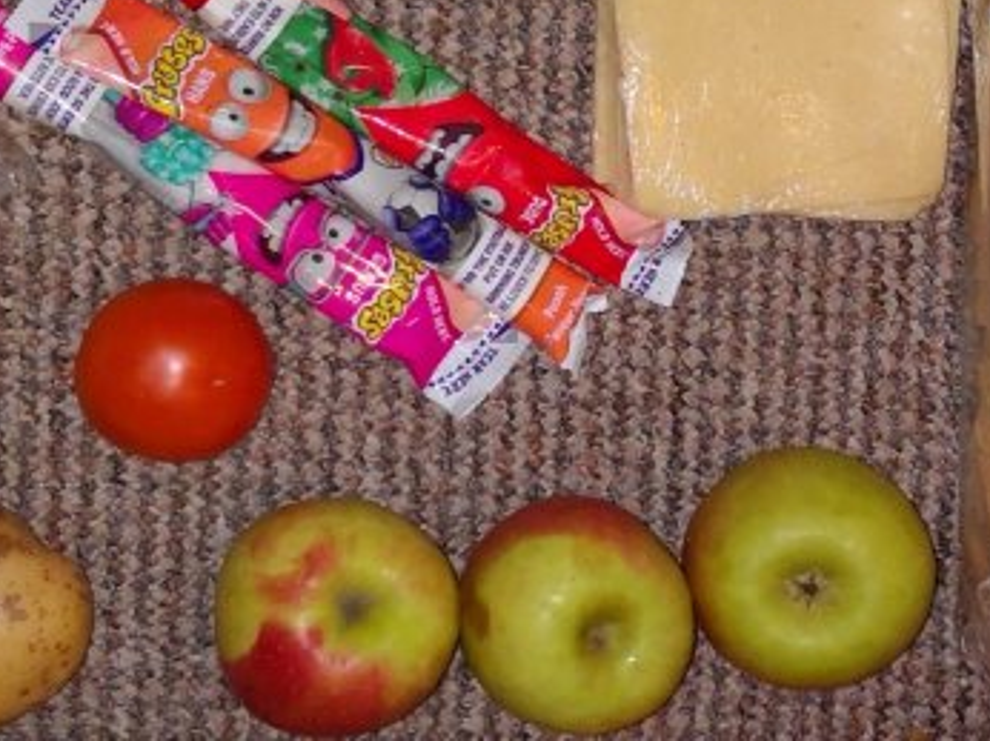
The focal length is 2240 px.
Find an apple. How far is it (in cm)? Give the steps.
Position in the image: (808, 567)
Endpoints: (696, 510), (919, 627)
Apparent span = √((919 − 696)² + (627 − 510)²) = 252 px
Actual span ≈ 6.3 cm
Depth = focal length × actual span / apparent span = 2240 × 6.3 / 252 = 56.0 cm
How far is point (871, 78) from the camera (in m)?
0.572
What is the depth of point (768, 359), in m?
0.609
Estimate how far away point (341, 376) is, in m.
0.592
